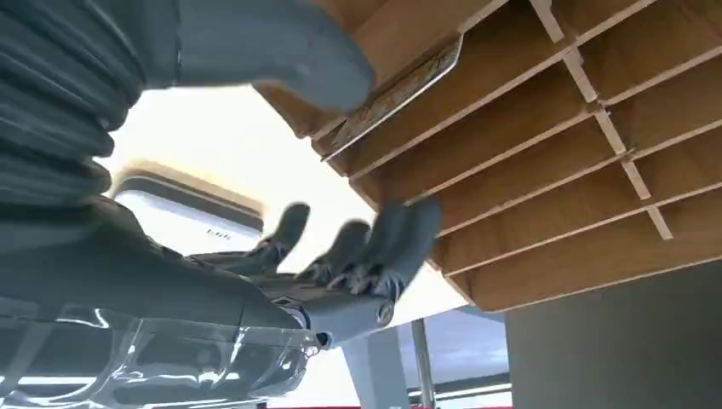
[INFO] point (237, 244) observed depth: 36 centimetres
